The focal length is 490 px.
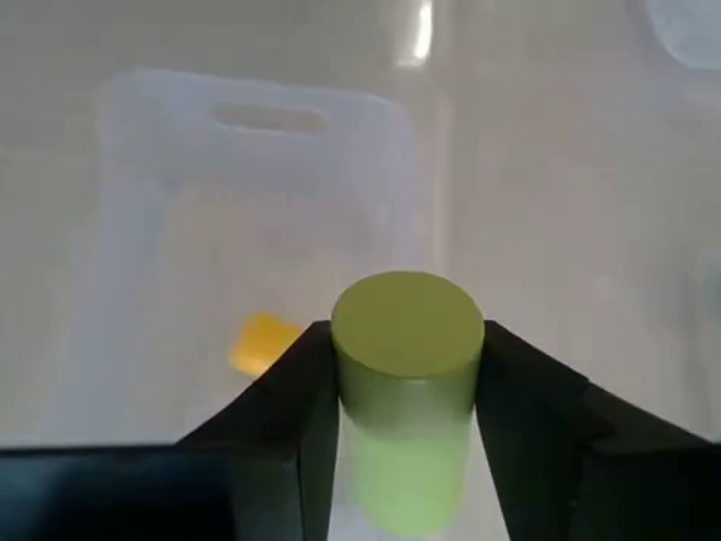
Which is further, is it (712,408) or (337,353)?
(712,408)

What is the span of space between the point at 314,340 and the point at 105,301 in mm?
208

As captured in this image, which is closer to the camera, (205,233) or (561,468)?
(561,468)

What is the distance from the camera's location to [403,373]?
0.086 m

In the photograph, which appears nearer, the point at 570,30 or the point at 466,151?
the point at 466,151

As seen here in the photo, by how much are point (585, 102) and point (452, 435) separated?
317 millimetres

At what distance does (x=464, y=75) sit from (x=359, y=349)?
0.299 metres

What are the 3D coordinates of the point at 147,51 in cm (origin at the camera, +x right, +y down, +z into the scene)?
(-14.1, -14.5, 31.8)

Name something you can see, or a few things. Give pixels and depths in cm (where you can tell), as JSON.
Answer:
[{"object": "yellow-green cylinder block", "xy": [407, 361], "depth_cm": 8.8}, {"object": "yellow block", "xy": [262, 344], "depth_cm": 22.7}, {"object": "clear tub", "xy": [173, 226]}]

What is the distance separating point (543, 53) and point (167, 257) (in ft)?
0.973

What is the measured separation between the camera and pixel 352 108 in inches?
8.82

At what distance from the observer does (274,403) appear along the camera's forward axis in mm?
68

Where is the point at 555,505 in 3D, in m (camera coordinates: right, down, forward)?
(0.027, 0.033, 0.068)

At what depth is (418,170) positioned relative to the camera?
307mm

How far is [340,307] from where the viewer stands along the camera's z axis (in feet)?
0.325

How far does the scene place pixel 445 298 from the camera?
0.328ft

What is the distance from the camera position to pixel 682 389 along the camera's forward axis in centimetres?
27.4

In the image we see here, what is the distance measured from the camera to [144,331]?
254 millimetres
